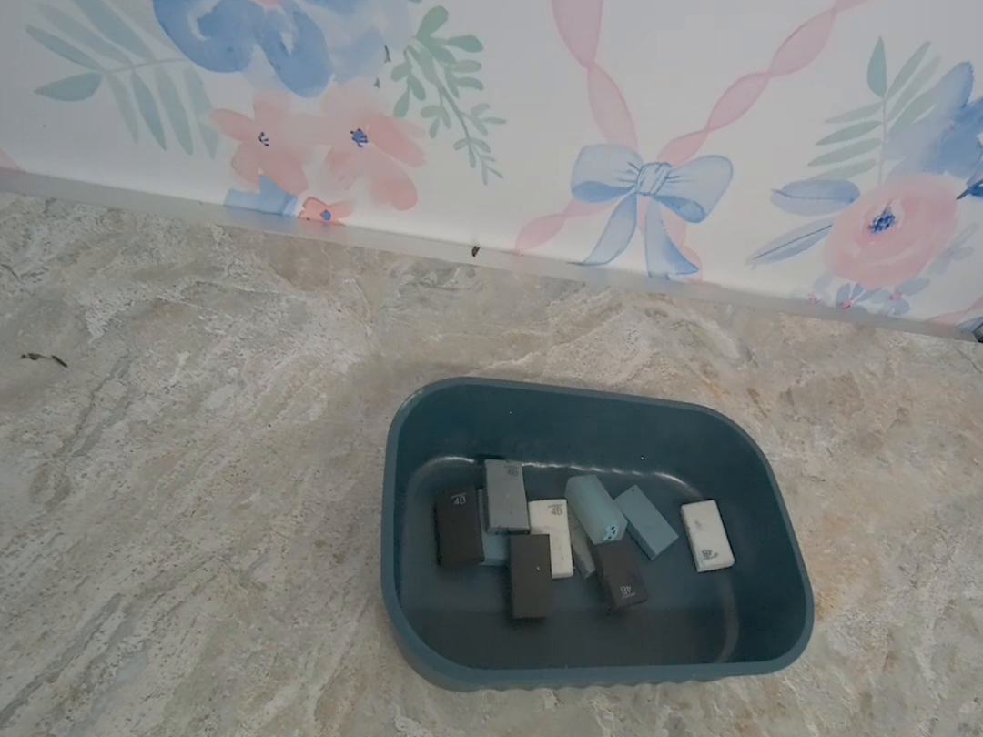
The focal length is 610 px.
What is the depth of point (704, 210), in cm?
55.8
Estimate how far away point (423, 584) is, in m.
0.351
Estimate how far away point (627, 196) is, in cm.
53.5
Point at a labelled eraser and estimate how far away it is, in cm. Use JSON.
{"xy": [650, 527], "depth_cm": 41.2}
